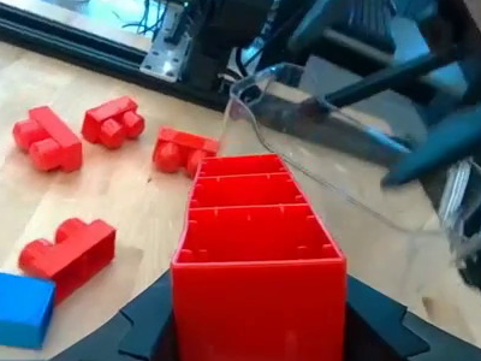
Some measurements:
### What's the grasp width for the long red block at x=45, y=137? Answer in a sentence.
It measures about 0.045m.

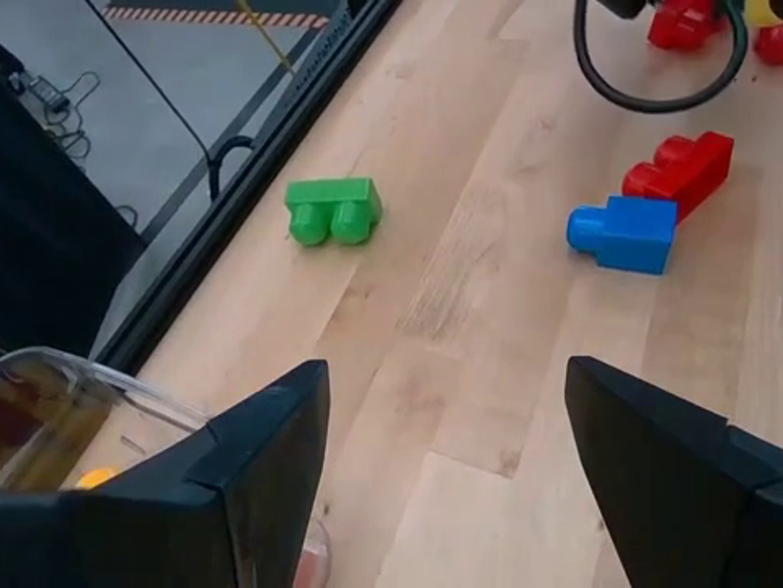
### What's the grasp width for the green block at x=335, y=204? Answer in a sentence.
It measures about 0.041m.

